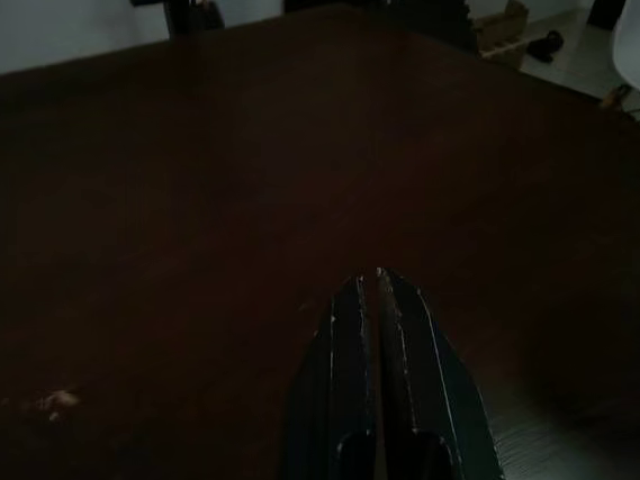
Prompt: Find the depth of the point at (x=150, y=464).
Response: 18.3 centimeters

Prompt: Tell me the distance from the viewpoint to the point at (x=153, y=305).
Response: 24.1 centimeters

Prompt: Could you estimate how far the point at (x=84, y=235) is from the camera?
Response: 28.1 centimeters

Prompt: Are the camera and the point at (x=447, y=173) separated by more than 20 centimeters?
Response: yes

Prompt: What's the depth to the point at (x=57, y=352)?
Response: 22.0 centimeters

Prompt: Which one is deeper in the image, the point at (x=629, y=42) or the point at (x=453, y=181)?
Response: the point at (x=629, y=42)

